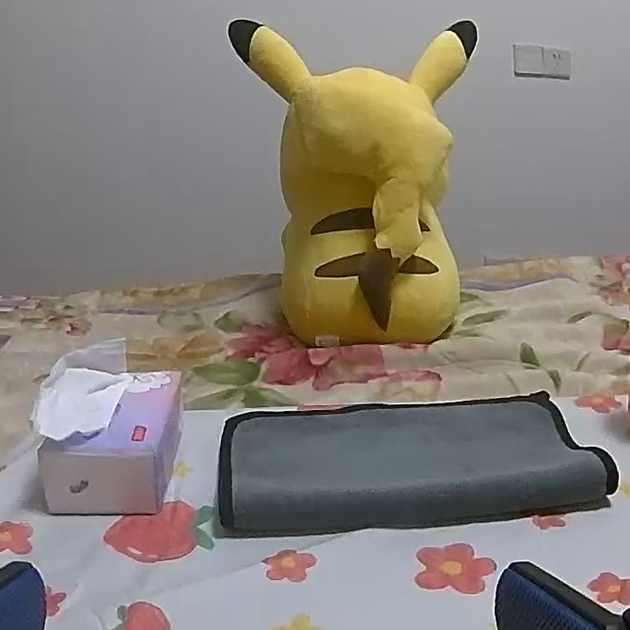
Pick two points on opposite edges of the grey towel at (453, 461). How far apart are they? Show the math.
Real span: about 30.6 cm
Edge pixels: (217, 477), (608, 452)
Span in the image = sqrt((608 - 217)^2 + (477 - 452)^2) = 392 px
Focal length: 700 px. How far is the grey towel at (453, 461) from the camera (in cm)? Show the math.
Depth = focal length * real span / span in the image = 700 * 30.6 / 392 = 54.6 cm
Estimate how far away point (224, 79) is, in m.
1.686
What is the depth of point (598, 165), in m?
1.792
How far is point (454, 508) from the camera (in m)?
0.492
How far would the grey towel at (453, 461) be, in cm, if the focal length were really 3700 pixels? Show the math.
Depth = focal length * real span / span in the image = 3700 * 30.6 / 392 = 288.8 cm
